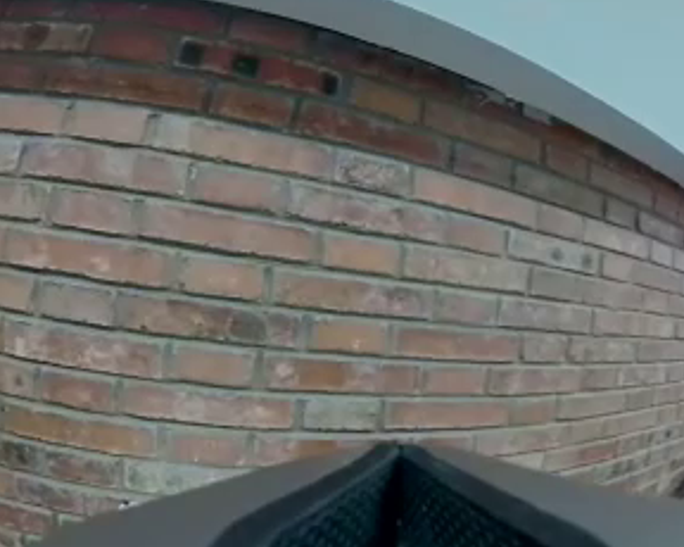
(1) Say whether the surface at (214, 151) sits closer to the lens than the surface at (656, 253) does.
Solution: Yes.
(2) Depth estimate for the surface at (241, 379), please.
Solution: 47.2 cm.
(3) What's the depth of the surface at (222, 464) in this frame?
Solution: 47.1 cm.
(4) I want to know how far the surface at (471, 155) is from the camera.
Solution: 52.6 cm.
